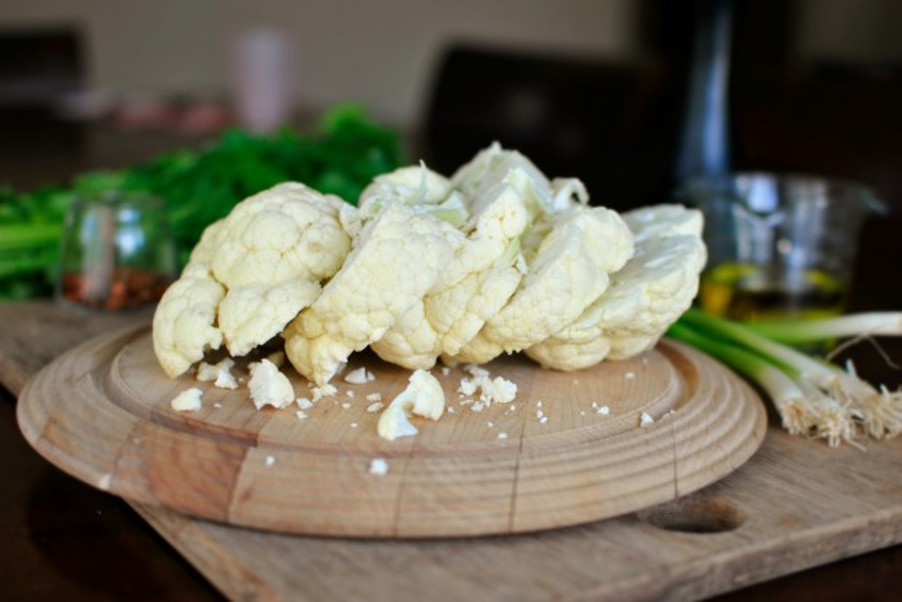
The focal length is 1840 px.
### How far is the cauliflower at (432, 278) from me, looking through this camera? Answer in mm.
Around 715 mm.

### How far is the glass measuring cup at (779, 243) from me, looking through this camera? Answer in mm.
Around 940 mm.

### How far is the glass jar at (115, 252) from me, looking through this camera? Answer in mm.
Around 941 mm.

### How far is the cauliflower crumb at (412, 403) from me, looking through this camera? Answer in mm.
Around 708 mm.

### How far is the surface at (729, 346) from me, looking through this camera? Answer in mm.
Around 835 mm.

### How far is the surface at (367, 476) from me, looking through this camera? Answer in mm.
Around 670 mm.

